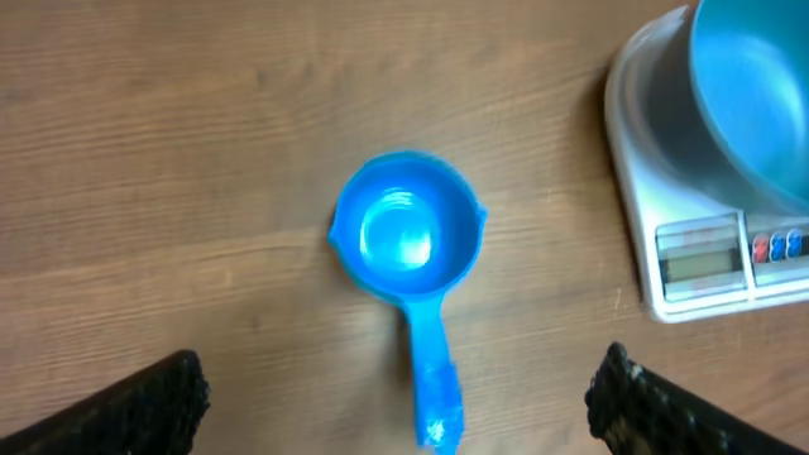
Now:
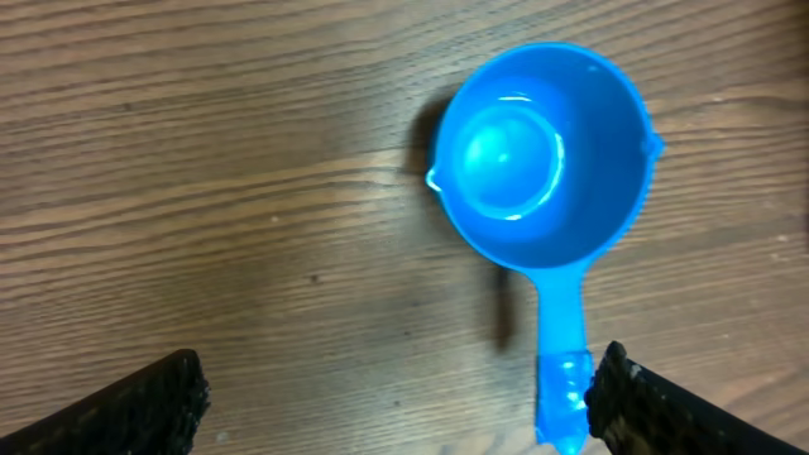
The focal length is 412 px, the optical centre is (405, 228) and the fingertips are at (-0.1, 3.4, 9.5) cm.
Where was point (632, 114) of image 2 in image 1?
[467, 192]
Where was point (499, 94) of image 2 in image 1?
[385, 187]
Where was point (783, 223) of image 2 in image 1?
[616, 278]
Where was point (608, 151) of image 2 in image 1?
[460, 219]
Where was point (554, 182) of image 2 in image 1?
[430, 245]
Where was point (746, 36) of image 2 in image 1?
[560, 152]
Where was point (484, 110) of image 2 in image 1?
[376, 198]
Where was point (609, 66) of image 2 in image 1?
[450, 163]
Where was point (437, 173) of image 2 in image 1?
[336, 230]
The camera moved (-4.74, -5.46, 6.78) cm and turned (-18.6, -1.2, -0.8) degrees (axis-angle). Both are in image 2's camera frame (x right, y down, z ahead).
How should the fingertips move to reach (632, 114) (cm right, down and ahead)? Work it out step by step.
Match in image 1: (467, 192)
Lens distortion: small
Corrected for the turn = (467, 192) rotated by (18.6, 1.2, 0.8) degrees = (483, 49)
Disparity in x = 483 - 632 = -149 px
Pixels from centre = 483 - 405 = 78 px
Depth = (focal length * move right - pixels from centre * move ahead) / disparity = (412 * (-4.74) - 78 * 6.78) / (-149) = (-1952.88 - 528.84) / (-149) = -2481.72 / (-149) = 16.7 cm
Right of the camera = (x - centre x) * depth / focal length = (632 - 405) * 16.7 / 412 = 9.2 cm
Down from the camera = (y - centre y) * depth / focal length = (114 - 228) * 16.7 / 412 = -4.6 cm
From the fingertips = (right, down, depth) - fingertips = (9.2, -4.6, 16.7) - (-0.1, 3.4, 9.5) = (9.3, -8.0, 7.2) cm
Between the fingers? no
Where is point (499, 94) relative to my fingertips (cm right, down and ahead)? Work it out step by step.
Match in image 1: (385, 187)
Lens distortion: small
Corrected for the turn = (385, 187) rotated by (18.6, 1.2, 0.8) degrees = (394, 42)
Disparity in x = 394 - 499 = -105 px
Pixels from centre = 394 - 405 = -11 px
Depth = (focal length * move right - pixels from centre * move ahead) / disparity = (412 * (-4.74) - (-11) * 6.78) / (-105) = (-1952.88 - (-74.58)) / (-105) = -1878.3 / (-105) = 17.9 cm
Right of the camera = (x - centre x) * depth / focal length = (499 - 405) * 17.9 / 412 = 4.1 cm
Down from the camera = (y - centre y) * depth / focal length = (94 - 228) * 17.9 / 412 = -5.8 cm
From the fingertips = (right, down, depth) - fingertips = (4.1, -5.8, 17.9) - (-0.1, 3.4, 9.5) = (4.2, -9.2, 8.4) cm
Between the fingers? no
